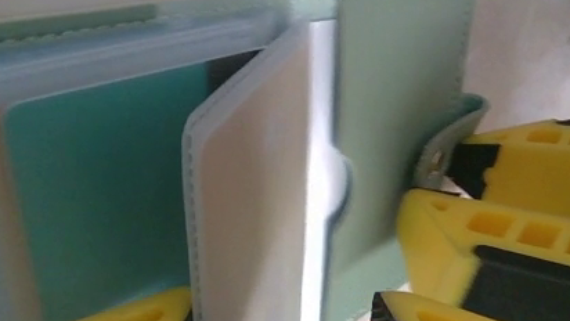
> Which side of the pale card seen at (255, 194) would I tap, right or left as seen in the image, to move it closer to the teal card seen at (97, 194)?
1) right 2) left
1
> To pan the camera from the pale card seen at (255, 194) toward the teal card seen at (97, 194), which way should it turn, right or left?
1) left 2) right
1
